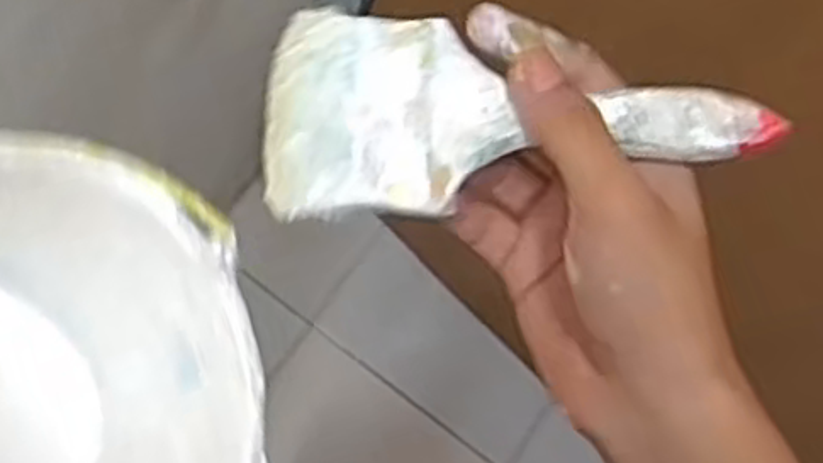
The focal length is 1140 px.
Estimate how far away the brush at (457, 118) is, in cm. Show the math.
Opposite edges: (263, 125), (789, 125)
Physical size across the view ~ 18.2 cm
Apparent size = 789 - 263 = 526 px
Depth = focal length * physical size / apparent size = 1140 * 18.2 / 526 = 39.4 cm
